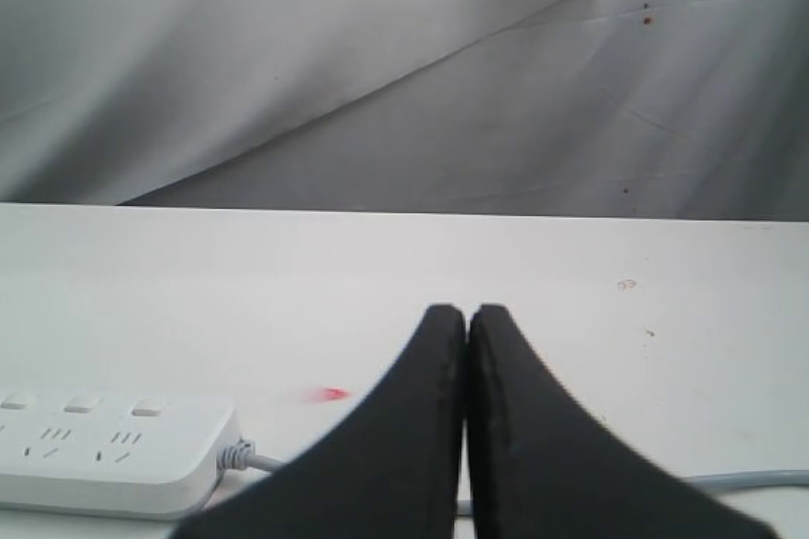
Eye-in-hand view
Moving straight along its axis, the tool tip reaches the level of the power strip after 21.4 cm.
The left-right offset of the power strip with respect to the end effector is 19.0 cm to the left.
